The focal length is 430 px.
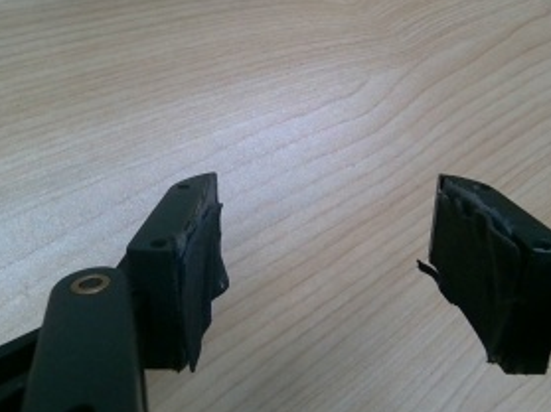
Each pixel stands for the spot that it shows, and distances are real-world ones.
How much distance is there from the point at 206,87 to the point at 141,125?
2.8 cm

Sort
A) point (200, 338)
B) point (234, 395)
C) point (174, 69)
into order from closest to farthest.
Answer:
point (200, 338), point (234, 395), point (174, 69)

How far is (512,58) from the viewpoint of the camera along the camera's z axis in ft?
0.734

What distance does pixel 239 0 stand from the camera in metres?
0.172

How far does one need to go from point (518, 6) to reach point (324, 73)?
148 mm

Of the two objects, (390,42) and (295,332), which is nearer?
(295,332)

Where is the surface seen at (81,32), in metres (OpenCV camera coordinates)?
(-0.066, -0.059, 0.145)

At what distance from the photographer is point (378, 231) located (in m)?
0.162

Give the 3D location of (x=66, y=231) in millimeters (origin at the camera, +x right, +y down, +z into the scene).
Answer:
(-61, 7, 125)

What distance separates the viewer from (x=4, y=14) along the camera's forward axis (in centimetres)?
13.8

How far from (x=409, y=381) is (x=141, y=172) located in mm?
115

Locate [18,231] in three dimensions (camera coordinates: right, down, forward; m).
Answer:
(-0.072, 0.007, 0.121)

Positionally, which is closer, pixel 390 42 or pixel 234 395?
pixel 234 395

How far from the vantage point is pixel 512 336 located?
0.075 m

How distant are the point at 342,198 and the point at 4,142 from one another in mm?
112

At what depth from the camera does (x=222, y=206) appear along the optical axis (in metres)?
0.142

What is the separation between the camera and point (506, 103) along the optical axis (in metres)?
0.211

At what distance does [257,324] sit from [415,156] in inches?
3.84

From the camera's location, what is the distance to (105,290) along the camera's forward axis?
68 mm

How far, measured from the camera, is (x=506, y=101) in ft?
0.693

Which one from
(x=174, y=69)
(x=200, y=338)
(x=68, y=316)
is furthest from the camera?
(x=174, y=69)

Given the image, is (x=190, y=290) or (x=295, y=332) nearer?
(x=190, y=290)
